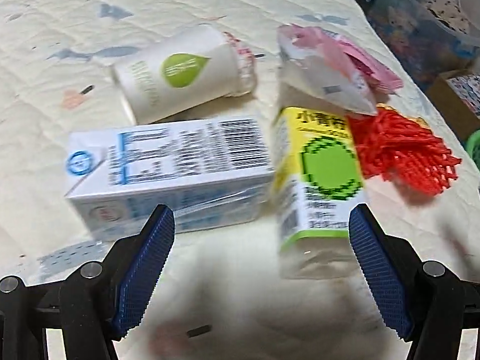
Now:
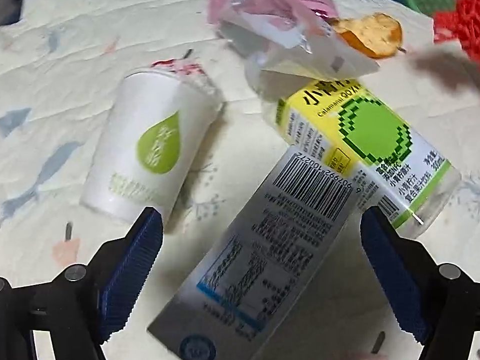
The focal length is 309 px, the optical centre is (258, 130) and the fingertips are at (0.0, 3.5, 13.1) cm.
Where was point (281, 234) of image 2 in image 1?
[194, 148]
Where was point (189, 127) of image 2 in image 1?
[210, 75]
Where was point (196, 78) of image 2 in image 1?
[242, 58]
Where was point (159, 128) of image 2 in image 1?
[189, 58]
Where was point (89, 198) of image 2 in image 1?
[117, 64]
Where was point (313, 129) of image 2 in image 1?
[287, 135]
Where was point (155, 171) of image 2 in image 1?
[167, 80]
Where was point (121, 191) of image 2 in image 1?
[137, 72]
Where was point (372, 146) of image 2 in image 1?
[318, 173]
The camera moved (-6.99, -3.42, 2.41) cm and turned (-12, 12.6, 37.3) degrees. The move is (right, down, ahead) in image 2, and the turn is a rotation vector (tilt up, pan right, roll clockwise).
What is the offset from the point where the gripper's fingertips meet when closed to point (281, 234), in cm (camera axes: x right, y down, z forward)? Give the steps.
Same point in image 1: (194, 148)
Lens distortion: small
Corrected for the turn = (194, 148) rotated by (12, -12.6, -37.3) degrees = (129, 146)
Shift in x = 129 − 281 = -152 px
Pixels from centre = 129 − 258 = -129 px
Depth = (focal length × move right − pixels from centre × move ahead) / shift = (309 × (-6.99) − (-129) × 2.41) / (-152) = (-2159.91 − (-310.89)) / (-152) = -1849.02 / (-152) = 12.2 cm
Right of the camera ≈ 0.9 cm
Down from the camera ≈ 4.3 cm
Offset = (right, down, depth) − fingertips = (0.9, 4.3, 12.2) − (0.0, 3.5, 13.1) = (0.9, 0.8, -0.9) cm
If I closed now, would that point be between the fingertips? yes
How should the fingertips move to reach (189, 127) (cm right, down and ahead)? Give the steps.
Same point in image 1: (210, 75)
Lens distortion: small
Corrected for the turn = (210, 75) rotated by (12, -12.6, -37.3) degrees = (88, 72)
Shift in x = 88 − 189 = -101 px
Pixels from centre = 88 − 258 = -170 px
Depth = (focal length × move right − pixels from centre × move ahead) / shift = (309 × (-6.99) − (-170) × 2.41) / (-101) = (-2159.91 − (-409.7)) / (-101) = -1750.21 / (-101) = 17.3 cm
Right of the camera = (x − centre x) × depth / focal length = (189 − 258) × 17.3 / 309 = -3.9 cm
Down from the camera = (y − centre y) × depth / focal length = (127 − 130) × 17.3 / 309 = -0.2 cm
Offset = (right, down, depth) − fingertips = (-3.9, -0.2, 17.3) − (0.0, 3.5, 13.1) = (-3.9, -3.7, 4.2) cm
If I closed now, would that point be between the fingertips? no
